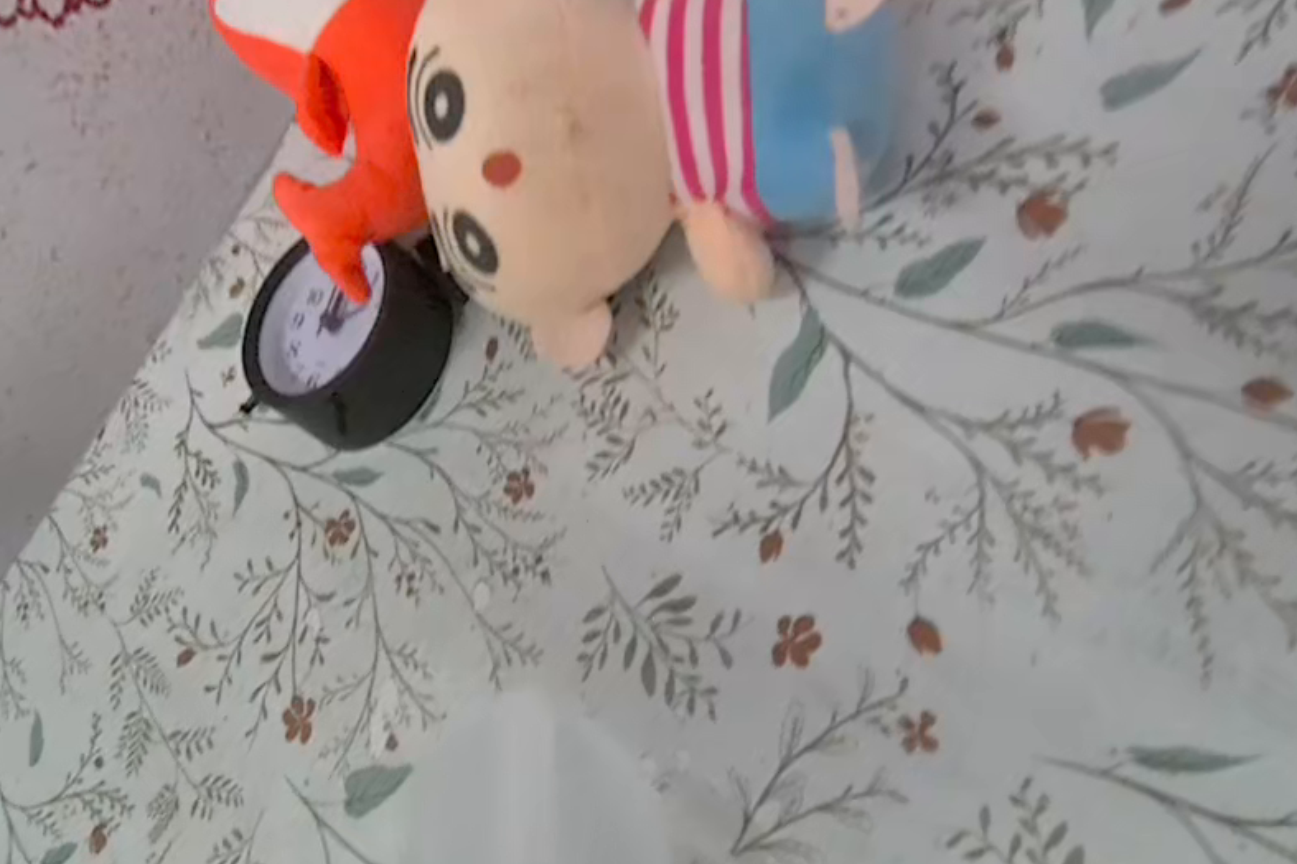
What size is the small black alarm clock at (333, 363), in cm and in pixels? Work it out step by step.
Physical span ≈ 7.9 cm
Endpoints: (301, 427), (394, 247)
Apparent span = √((394 - 301)² + (427 - 247)²) = 203 px
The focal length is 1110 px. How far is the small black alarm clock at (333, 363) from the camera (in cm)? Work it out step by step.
Depth = focal length · physical span / apparent span = 1110 · 7.9 / 203 = 43.2 cm
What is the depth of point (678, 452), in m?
0.398
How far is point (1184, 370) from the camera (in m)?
0.318
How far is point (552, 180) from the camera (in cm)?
36.6
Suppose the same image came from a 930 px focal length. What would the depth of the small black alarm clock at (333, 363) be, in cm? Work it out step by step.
Depth = focal length · physical span / apparent span = 930 · 7.9 / 203 = 36.2 cm
